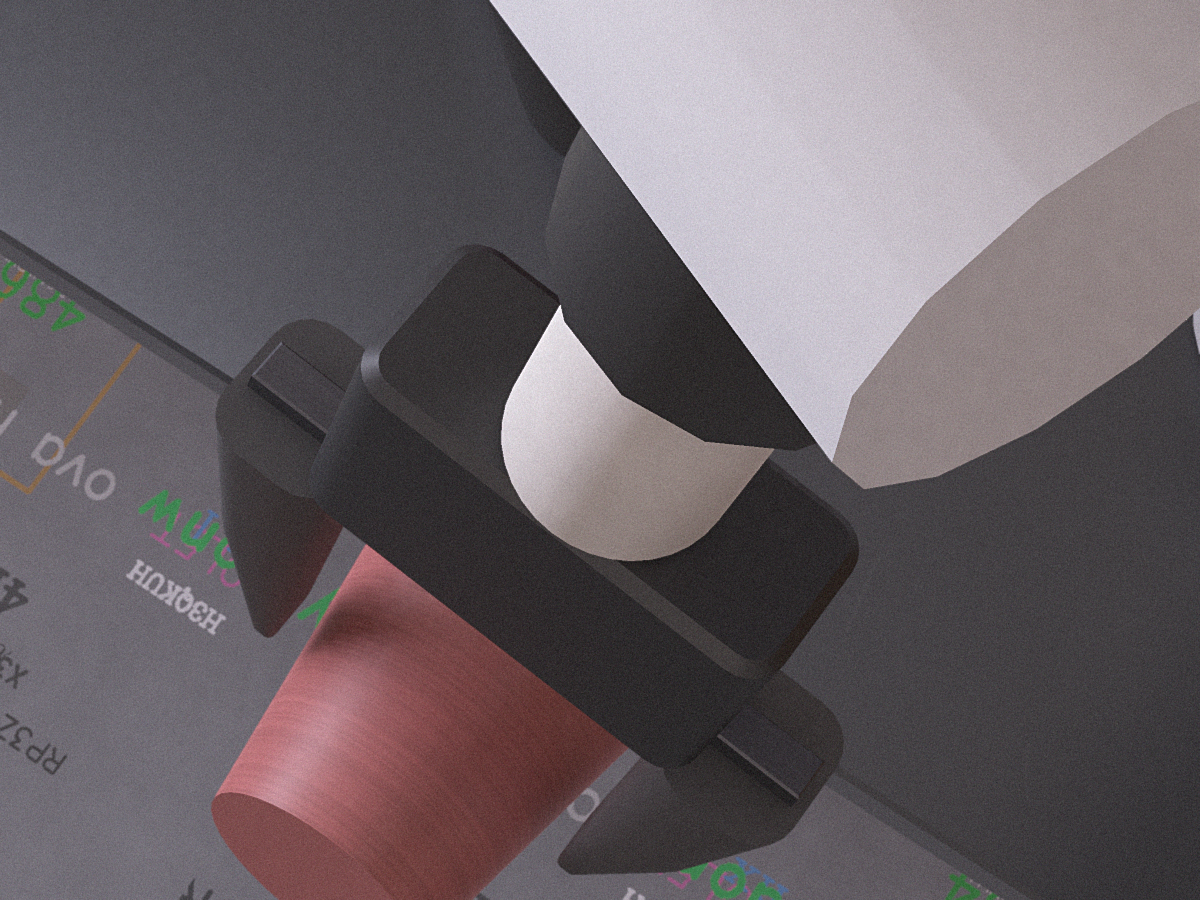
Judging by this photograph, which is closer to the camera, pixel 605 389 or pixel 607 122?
pixel 607 122

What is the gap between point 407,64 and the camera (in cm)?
96.4

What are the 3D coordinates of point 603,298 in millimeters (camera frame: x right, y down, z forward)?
(1, -22, 471)

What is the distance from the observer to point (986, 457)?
0.90 m

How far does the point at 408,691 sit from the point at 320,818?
1.31 inches

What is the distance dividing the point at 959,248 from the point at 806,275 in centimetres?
2.3

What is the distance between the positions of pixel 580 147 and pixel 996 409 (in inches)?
3.16

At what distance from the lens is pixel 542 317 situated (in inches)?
22.60

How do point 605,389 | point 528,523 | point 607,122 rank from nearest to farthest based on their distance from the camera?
1. point 607,122
2. point 605,389
3. point 528,523

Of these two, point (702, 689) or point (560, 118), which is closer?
point (702, 689)

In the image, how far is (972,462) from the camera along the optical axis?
901 millimetres

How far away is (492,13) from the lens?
88.6cm

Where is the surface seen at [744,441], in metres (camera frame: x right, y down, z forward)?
(0.022, -0.001, 0.483)

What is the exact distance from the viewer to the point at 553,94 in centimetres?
90.2

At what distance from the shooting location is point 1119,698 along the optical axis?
87.4cm

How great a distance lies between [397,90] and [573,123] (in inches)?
2.85

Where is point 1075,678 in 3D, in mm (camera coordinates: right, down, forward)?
(130, 62, 877)

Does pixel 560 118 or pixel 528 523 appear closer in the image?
pixel 528 523

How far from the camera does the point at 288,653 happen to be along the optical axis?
154.8 cm

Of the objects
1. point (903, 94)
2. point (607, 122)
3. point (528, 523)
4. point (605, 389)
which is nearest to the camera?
point (903, 94)

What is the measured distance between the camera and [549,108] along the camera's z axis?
91.5cm

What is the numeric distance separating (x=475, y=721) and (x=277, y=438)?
0.314ft

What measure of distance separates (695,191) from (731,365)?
54 millimetres
